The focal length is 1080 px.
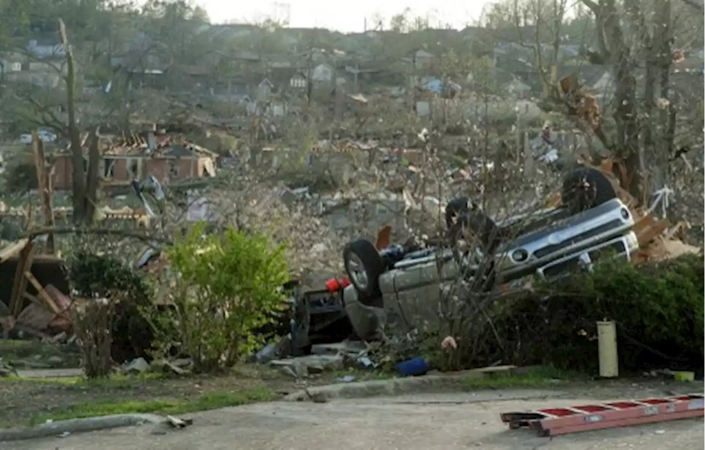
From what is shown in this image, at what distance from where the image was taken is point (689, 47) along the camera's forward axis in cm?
2064

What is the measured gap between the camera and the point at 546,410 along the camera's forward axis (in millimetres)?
7816

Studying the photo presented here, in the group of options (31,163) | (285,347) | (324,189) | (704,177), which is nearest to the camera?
(285,347)

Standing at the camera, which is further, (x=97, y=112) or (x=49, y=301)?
(x=97, y=112)

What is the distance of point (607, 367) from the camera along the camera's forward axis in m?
10.8

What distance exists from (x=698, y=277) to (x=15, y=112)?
35.5 meters

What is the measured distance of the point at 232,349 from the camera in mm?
11656

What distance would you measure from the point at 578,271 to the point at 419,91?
93.3 ft

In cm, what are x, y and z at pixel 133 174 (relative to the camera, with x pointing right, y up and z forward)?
(-960, 222, 4728)

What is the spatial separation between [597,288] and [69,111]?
23.9m

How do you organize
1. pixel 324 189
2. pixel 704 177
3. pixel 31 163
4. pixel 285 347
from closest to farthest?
1. pixel 285 347
2. pixel 704 177
3. pixel 324 189
4. pixel 31 163

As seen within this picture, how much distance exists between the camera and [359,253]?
45.3ft

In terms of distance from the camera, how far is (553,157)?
16391mm

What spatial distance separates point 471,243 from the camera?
11.7m

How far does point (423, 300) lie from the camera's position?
13.1 metres

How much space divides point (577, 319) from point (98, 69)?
55.5 m

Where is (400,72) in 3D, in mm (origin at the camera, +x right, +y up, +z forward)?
(3029, 9589, 67750)

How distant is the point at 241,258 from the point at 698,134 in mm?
12209

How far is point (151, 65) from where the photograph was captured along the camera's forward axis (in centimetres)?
7925

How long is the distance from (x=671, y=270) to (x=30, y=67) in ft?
215

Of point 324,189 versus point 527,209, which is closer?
point 527,209

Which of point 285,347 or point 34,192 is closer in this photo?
point 285,347

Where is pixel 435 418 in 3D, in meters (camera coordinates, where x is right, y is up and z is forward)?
(0.63, -1.46, 8.16)
